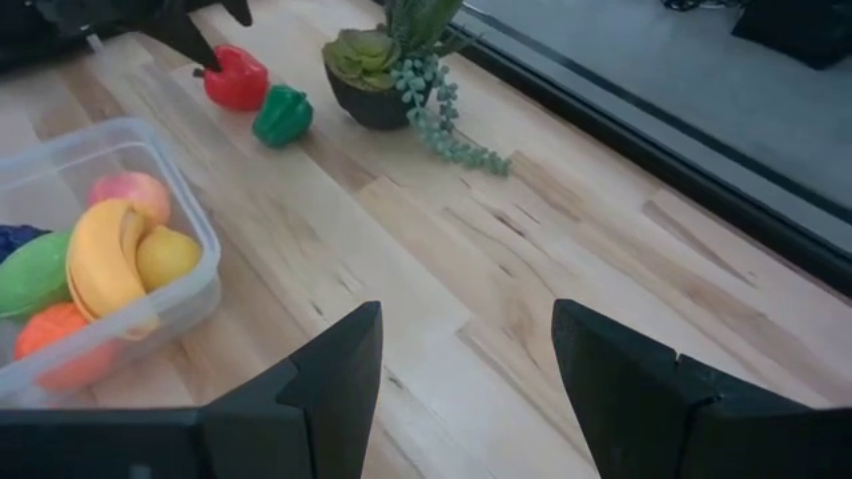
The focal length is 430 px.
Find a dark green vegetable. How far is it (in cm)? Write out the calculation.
Location: (285, 117)
Edges: (270, 147), (297, 91)
Size in the image = √((297 − 270)² + (147 − 91)²) = 62 px
True size ≈ 5.5 cm
Distance from the camera = focal length × true size ÷ size in the image = 430 × 5.5 ÷ 62 = 38.1 cm
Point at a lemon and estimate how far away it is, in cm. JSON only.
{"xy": [169, 250], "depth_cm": 28.2}
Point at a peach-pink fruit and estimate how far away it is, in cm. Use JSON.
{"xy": [131, 185], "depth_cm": 30.9}
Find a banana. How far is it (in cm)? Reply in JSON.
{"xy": [104, 284], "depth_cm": 25.3}
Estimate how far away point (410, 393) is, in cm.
27.5
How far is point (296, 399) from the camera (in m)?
0.060
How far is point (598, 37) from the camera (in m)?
2.187
